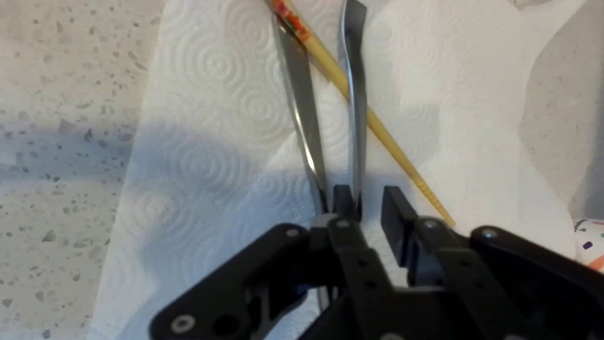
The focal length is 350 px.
[request] Please give distance of the paper towel at (220, 99) from the wooden chopstick at (401, 156). Answer in cm.
[reply] 12.4 cm.
[request] Which is further into the scene, the paper towel at (220, 99) or the wooden chopstick at (401, 156)?
[reply] The wooden chopstick.
[request] How much distance separates the camera from point (32, 113)? Answer in cm.
[reply] 13.7 cm.
